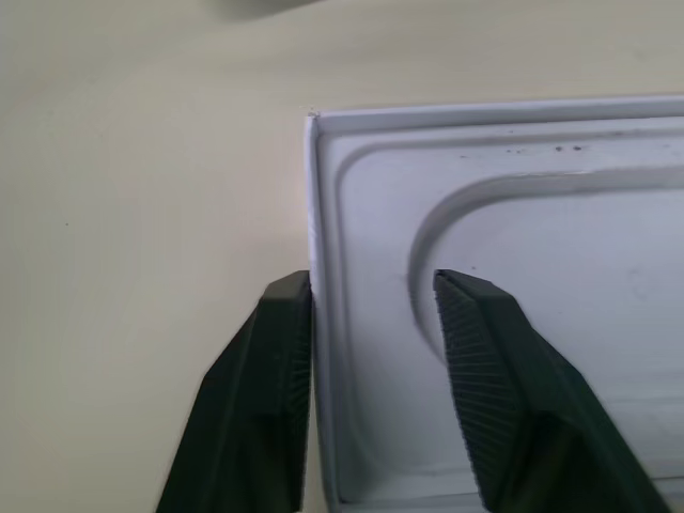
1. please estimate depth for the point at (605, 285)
about 109 mm
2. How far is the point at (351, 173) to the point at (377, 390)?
about 55 mm
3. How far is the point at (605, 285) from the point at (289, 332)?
about 87 mm
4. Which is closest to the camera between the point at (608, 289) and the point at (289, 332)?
the point at (289, 332)
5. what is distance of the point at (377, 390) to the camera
about 93 mm
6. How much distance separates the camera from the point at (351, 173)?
about 111 mm
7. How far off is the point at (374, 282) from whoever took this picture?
about 102 mm
